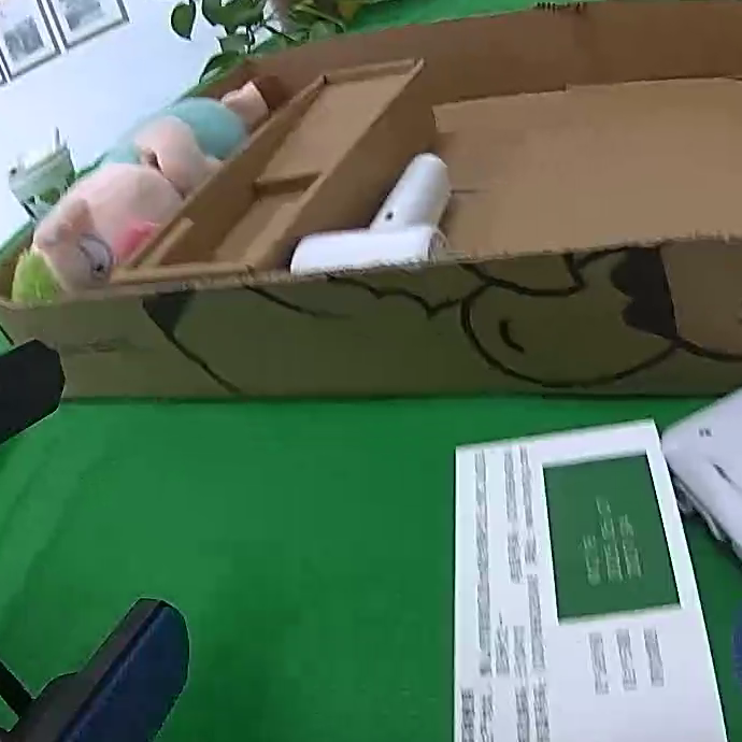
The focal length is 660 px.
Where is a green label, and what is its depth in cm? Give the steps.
Pixel: (602, 504)
Endpoints: (551, 544), (663, 529)
Size in pixels = sqrt((663 - 551)**2 + (544 - 529)**2) = 113 px
True size ~ 2.9 cm
Depth = focal length * true size / size in pixels = 660 * 2.9 / 113 = 16.9 cm
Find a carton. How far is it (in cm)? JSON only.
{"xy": [680, 208], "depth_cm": 32.4}
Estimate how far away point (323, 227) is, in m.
0.286
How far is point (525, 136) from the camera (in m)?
0.425
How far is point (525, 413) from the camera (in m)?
0.251
